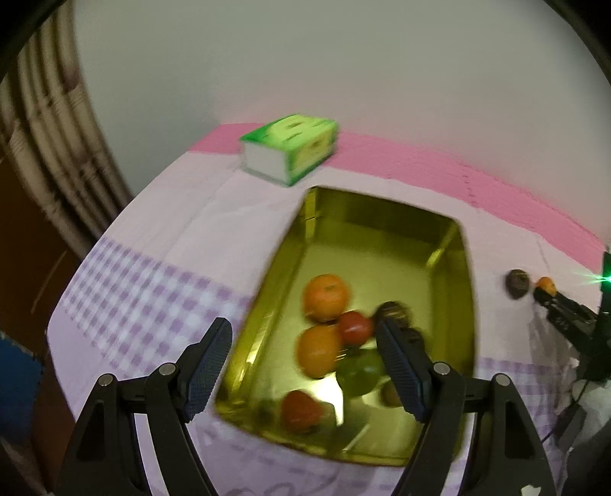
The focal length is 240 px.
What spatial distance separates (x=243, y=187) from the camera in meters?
0.33

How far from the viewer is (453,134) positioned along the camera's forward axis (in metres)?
0.35

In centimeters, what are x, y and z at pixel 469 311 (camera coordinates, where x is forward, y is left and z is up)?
(16.0, -14.1, -4.4)

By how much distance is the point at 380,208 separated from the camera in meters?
0.24

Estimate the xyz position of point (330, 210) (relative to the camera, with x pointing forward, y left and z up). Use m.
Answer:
(0.268, -0.031, 0.057)

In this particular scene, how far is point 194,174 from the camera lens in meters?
0.36

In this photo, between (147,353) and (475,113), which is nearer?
(147,353)

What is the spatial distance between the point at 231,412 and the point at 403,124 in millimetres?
511

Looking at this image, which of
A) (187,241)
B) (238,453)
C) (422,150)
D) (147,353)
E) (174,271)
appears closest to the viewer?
(238,453)

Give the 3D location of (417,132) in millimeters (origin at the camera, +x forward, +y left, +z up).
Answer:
(378, -226, 252)

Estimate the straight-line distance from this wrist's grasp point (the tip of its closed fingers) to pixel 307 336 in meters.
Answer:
0.05

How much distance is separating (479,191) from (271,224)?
371mm

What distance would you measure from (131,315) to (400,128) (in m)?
0.53

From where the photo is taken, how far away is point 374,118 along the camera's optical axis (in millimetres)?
392

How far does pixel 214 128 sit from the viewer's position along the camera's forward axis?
1.700 ft

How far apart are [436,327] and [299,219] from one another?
0.573 feet

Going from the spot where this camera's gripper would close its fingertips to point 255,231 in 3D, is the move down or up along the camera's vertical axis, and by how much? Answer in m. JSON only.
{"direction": "up", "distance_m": 0.068}

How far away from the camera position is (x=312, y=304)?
190 millimetres

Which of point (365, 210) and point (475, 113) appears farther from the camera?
point (475, 113)

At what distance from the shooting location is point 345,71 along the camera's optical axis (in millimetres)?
331

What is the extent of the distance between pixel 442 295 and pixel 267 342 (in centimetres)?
18.3

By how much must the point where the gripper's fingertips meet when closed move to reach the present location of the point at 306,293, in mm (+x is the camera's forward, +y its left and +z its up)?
(66, -3, 6)

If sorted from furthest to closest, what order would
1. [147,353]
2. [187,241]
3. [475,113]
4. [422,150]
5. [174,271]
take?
[422,150], [475,113], [187,241], [174,271], [147,353]

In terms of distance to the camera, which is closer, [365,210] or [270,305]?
[270,305]

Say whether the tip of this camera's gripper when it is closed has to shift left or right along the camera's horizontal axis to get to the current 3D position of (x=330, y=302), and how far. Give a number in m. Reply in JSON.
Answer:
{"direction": "right", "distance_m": 0.021}

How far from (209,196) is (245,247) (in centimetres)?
12.4

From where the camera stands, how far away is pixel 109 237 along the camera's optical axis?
11.02 inches
